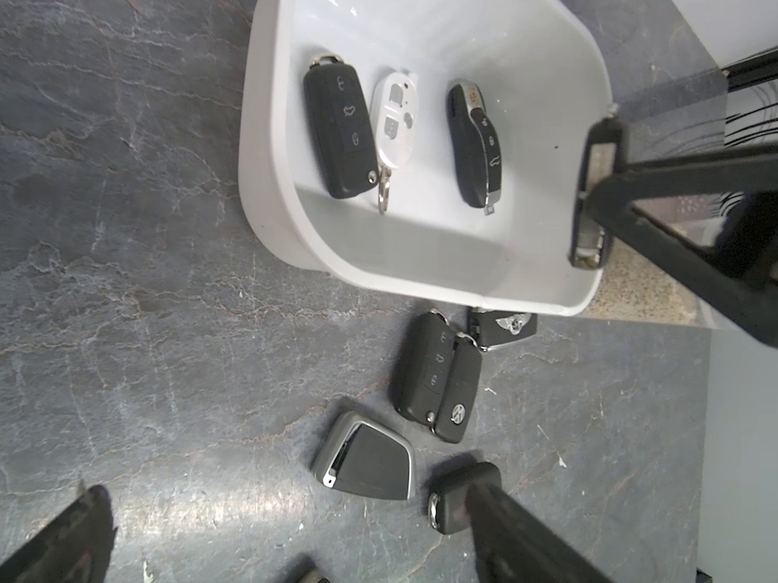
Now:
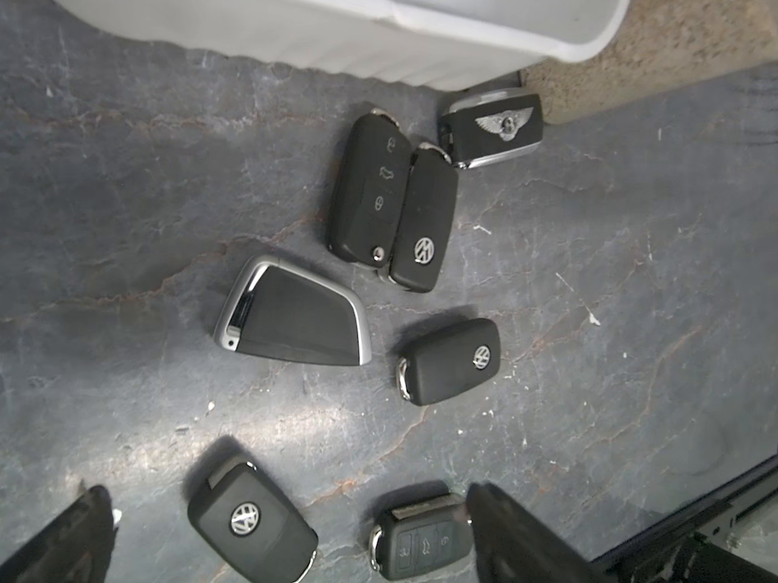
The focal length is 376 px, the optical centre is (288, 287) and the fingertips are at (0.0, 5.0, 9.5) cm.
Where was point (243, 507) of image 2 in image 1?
out of view
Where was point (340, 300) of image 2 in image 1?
[402, 449]
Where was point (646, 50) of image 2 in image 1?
[609, 298]
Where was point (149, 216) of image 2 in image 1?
[284, 380]
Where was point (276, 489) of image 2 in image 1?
out of view
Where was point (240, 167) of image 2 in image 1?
[343, 345]
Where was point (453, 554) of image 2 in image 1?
out of view
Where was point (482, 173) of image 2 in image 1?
[493, 349]
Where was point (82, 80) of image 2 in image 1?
[260, 286]
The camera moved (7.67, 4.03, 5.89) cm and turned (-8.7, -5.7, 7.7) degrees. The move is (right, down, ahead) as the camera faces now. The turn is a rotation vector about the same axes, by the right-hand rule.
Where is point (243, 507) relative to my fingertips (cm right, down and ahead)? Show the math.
Same point in image 1: out of view, so can't triangulate
Estimated depth ~ 15.8 cm
Right of the camera ~ -1.9 cm
Down from the camera ~ 8.7 cm
Offset = (right, down, depth) - fingertips = (-1.9, 8.7, 15.8) - (0.0, 5.0, 9.5) = (-1.9, 3.7, 6.3) cm
Would closing now pinch that exact spot? no
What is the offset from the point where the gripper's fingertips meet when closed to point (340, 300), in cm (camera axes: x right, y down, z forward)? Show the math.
Same point in image 1: (402, 449)
Lens distortion: small
Corrected for the turn = (402, 449) rotated by (8.7, 5.7, -7.7) degrees = (454, 371)
Parallax in x = 454 - 340 = 114 px
Pixels from centre = 454 - 288 = 166 px
Depth = (focal length * move right - pixels from centre * move ahead) / parallax = (376 * 7.67 - 166 * 5.89) / 114 = (2883.92 - 977.74) / 114 = 1906.18 / 114 = 16.7 cm
Right of the camera = (x - centre x) * depth / focal length = (340 - 288) * 16.7 / 376 = 2.3 cm
Down from the camera = (y - centre y) * depth / focal length = (300 - 287) * 16.7 / 376 = 0.6 cm
Offset = (right, down, depth) - fingertips = (2.3, 0.6, 16.7) - (0.0, 5.0, 9.5) = (2.3, -4.4, 7.2) cm
Would closing now pinch that exact spot? no
